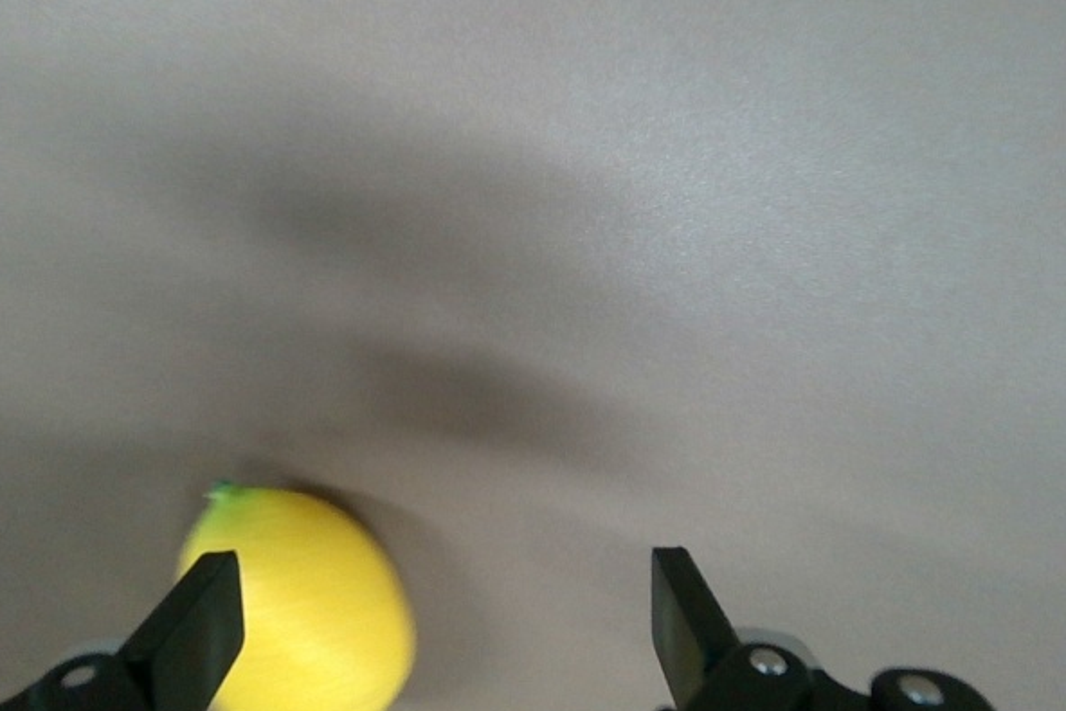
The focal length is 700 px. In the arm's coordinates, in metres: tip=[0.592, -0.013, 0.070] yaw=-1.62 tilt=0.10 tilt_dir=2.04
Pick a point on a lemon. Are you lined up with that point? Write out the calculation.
Lemon: pixel (323, 663)
Going straight down, the gripper lands at: (477, 450)
Error right in the image ≈ -0.039 m
Error up in the image ≈ -0.045 m
Image right, in the arm's axes = (cos(yaw), sin(yaw)) = (cos(-1.62), sin(-1.62)) = (-0.049, -0.999)
Image up, in the arm's axes = (-sin(yaw), cos(yaw)) = (0.999, -0.049)
Move = error right · image right + error up · image up = -0.039 · (-0.049, -0.999) + (-0.045) · (0.999, -0.049) = (-0.043, 0.041) m
Goal = tip + move = (0.592, -0.013) + (-0.043, 0.041) = (0.549, 0.028) m
Distance to move = √((-0.043)² + 0.041²) = 0.059 m
Lined up (within 0.02 m)? 0.059 ≥ 0.02, so no
